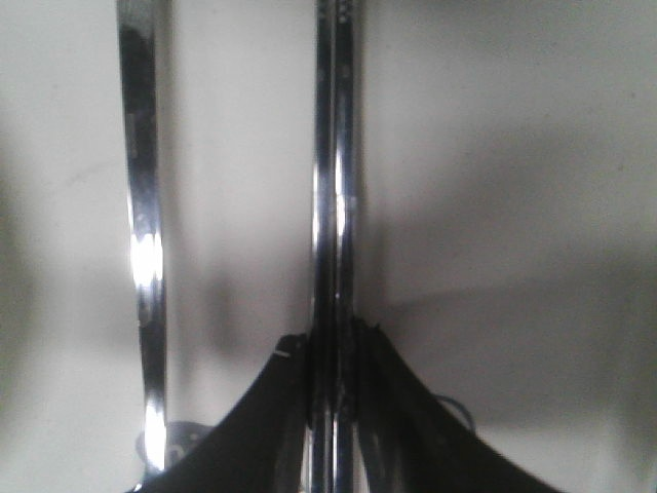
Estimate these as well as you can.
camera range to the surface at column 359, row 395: 12.2 cm
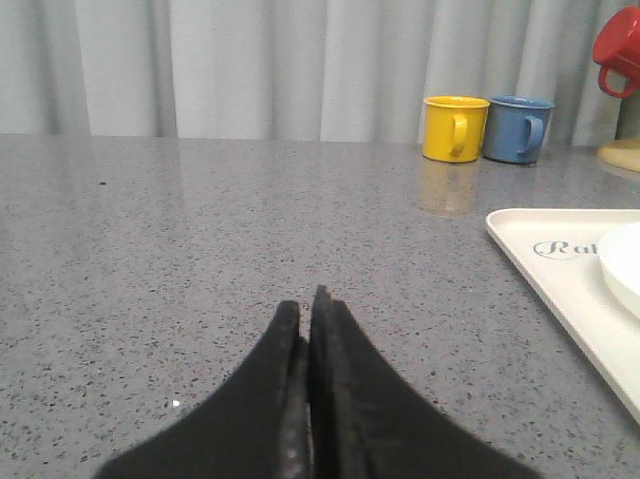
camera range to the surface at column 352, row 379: 8.3 cm
